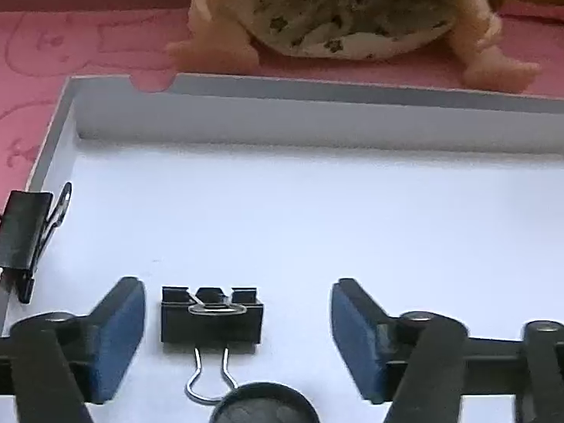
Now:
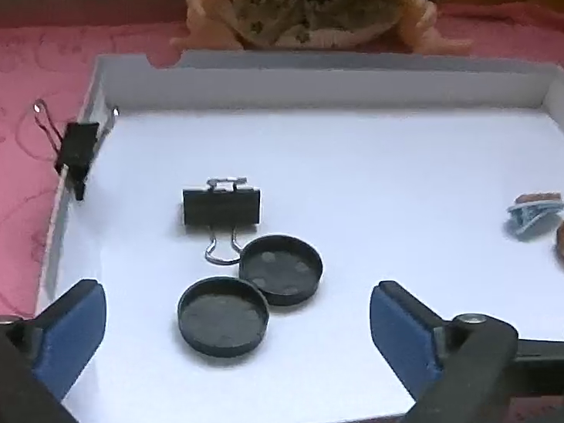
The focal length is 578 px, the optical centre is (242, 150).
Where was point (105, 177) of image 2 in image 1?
[65, 251]
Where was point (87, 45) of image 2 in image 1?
[69, 37]
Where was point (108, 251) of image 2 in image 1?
hidden
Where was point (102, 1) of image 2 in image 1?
out of view
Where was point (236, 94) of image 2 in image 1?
[245, 129]
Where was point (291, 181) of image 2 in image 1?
[307, 267]
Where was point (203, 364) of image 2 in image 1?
out of view
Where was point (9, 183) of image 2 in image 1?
out of view
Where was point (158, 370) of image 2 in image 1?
out of view
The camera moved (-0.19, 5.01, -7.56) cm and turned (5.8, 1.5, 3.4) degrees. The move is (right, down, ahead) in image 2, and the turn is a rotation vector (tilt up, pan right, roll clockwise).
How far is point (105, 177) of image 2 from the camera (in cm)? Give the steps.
Same point in image 1: (65, 251)
Lens distortion: too large to triangulate
Estimated depth ≈ 27.8 cm
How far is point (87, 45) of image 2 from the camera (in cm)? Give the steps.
Same point in image 1: (69, 37)
Lens distortion: too large to triangulate
Estimated depth ≈ 41.7 cm
